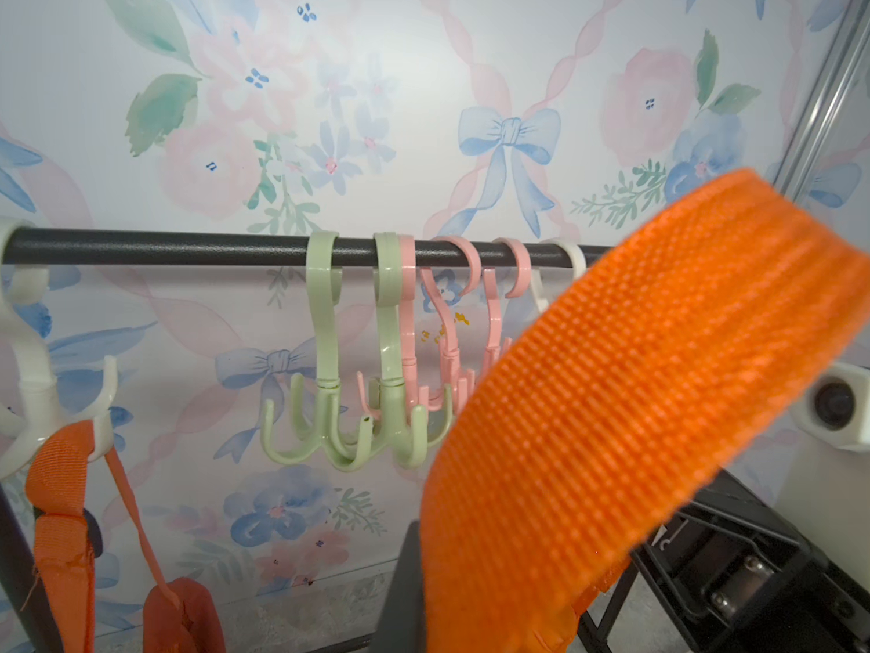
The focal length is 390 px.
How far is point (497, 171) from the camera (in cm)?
49.4
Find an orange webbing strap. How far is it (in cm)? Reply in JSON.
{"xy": [662, 363], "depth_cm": 5.7}
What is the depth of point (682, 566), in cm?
18.3
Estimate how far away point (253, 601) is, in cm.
58.2
